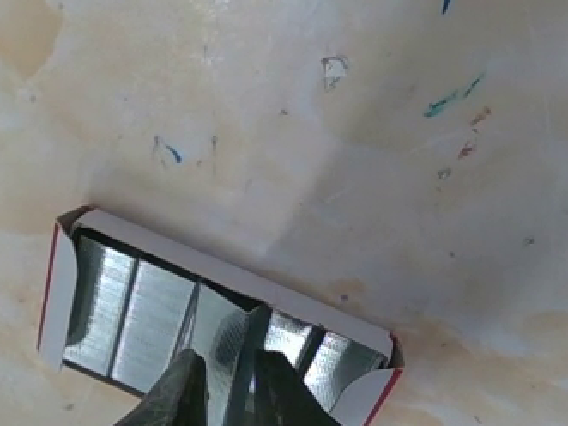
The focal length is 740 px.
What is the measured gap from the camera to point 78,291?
147mm

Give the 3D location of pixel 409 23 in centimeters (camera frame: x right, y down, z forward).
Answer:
(1.9, -2.9, 11.7)

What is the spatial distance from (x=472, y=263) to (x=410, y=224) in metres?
0.01

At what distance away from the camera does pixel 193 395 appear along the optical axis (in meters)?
0.12

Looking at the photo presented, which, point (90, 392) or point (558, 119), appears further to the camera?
point (90, 392)

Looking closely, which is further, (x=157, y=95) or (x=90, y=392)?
(x=90, y=392)

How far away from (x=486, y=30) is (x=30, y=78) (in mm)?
82

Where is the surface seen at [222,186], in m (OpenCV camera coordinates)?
(-0.012, -0.005, 0.141)

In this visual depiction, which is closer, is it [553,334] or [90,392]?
[553,334]

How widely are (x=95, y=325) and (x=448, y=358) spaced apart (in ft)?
0.24

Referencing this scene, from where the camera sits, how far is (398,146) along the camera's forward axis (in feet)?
0.42

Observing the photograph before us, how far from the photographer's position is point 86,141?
143mm

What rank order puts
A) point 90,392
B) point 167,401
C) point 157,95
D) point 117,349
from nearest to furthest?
point 167,401
point 157,95
point 117,349
point 90,392

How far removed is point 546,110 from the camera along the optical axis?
0.390 feet

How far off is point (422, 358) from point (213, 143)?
0.06 meters

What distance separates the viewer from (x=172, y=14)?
0.13m

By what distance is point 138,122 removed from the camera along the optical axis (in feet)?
0.45

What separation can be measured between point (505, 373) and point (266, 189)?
6.0 centimetres

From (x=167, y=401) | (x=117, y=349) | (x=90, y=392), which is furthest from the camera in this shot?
(x=90, y=392)

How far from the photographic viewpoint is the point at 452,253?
136 millimetres

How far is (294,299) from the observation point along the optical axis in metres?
0.15

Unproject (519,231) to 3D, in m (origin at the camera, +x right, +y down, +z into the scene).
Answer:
(0.041, 0.003, 0.130)
